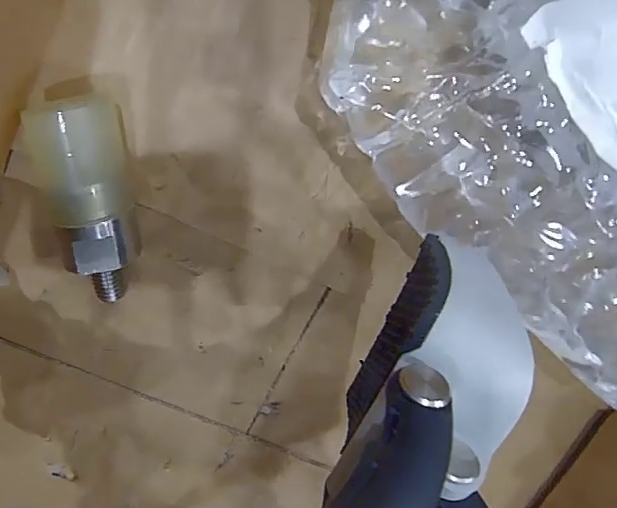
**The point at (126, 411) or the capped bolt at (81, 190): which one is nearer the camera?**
The capped bolt at (81, 190) is the nearer one.

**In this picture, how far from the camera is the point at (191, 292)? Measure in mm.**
Looks like 152 millimetres.

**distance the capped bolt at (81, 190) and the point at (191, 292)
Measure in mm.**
48 millimetres or so.

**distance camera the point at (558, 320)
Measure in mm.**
I'd say 143 millimetres.

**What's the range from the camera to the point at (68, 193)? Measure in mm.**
Roughly 121 millimetres from the viewpoint.

